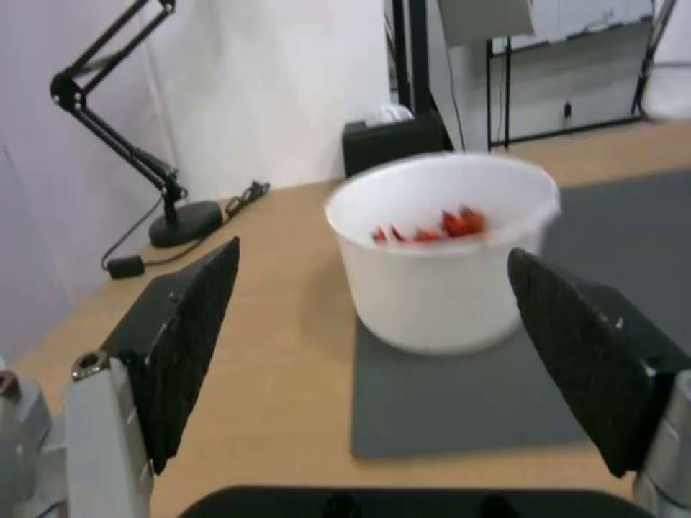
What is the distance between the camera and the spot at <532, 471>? ~23.9 cm
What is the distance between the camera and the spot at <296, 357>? ~36.9 cm
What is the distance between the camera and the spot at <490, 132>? ~277.9 cm
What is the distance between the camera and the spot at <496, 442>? ~25.6 cm
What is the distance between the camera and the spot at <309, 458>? ~27.7 cm
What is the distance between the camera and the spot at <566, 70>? ~269.7 cm
